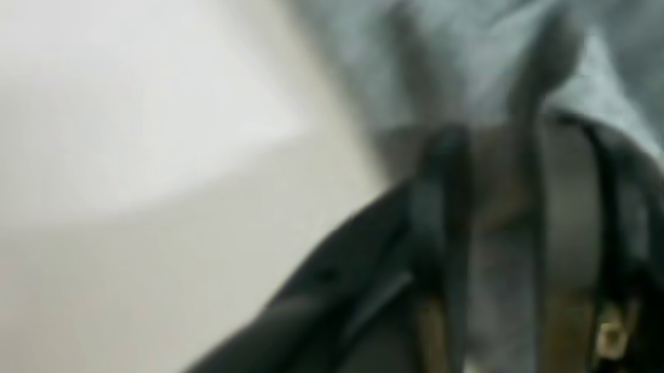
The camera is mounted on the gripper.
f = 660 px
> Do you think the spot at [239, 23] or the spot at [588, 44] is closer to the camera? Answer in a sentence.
That's the spot at [588, 44].
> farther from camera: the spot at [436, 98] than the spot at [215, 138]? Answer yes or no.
no
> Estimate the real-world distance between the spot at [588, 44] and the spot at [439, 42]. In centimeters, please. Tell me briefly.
roughly 2.5 cm
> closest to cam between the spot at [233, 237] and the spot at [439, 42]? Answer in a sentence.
Pretty sure it's the spot at [439, 42].
